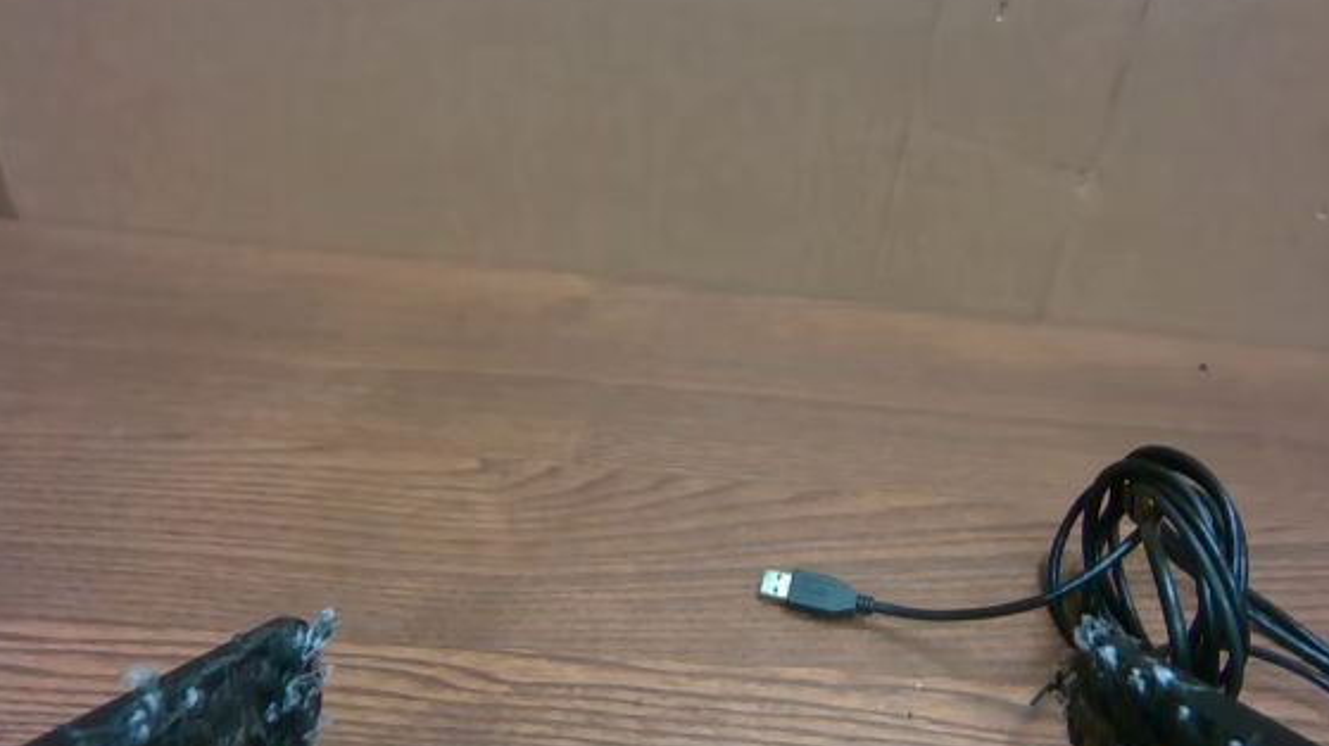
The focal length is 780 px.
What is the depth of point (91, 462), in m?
0.36
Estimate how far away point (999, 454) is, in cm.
45.2
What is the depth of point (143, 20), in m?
0.52
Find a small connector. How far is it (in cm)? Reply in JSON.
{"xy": [807, 592], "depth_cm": 33.0}
